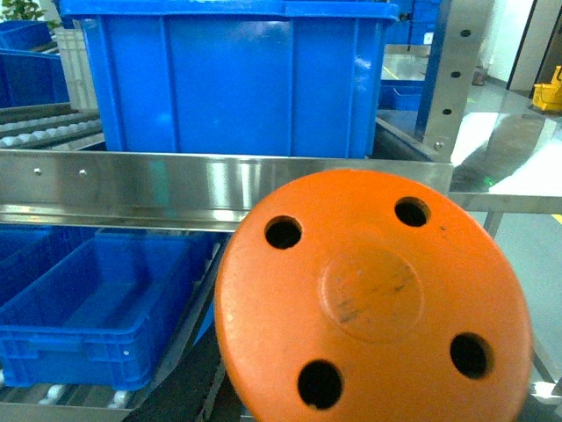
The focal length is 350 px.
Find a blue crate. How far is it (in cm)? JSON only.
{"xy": [233, 76], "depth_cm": 37.9}
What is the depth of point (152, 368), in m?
0.779
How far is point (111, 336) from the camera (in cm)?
69.1
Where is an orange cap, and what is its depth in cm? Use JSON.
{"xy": [370, 303], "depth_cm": 7.4}
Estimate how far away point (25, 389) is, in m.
0.783
